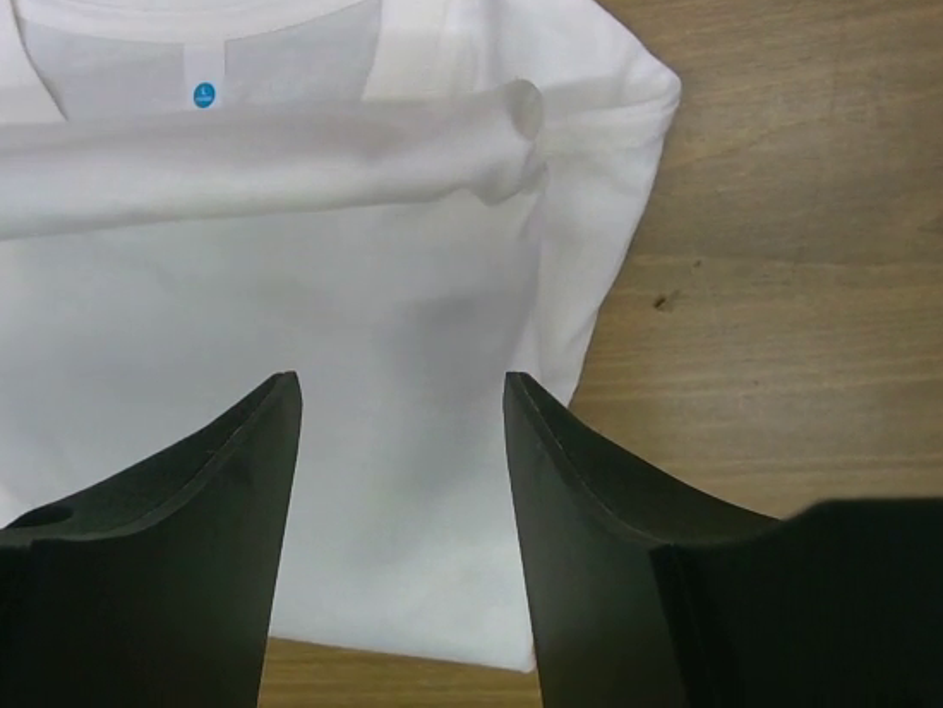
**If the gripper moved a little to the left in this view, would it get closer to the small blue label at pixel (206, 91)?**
yes

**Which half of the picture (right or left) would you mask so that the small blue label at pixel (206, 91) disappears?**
left

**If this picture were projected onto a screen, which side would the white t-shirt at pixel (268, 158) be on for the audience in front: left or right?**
left

